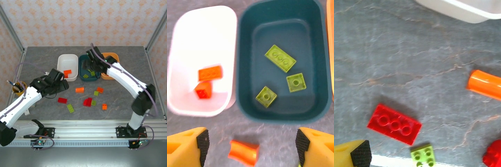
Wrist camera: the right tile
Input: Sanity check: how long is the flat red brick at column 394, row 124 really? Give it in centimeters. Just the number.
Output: 6.3
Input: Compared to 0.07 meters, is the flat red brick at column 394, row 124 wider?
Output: no
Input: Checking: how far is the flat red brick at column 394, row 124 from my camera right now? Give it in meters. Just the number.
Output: 0.233
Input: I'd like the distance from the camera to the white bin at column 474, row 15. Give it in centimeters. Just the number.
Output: 22.1
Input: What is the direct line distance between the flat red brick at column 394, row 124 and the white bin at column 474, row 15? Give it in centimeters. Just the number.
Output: 17.2
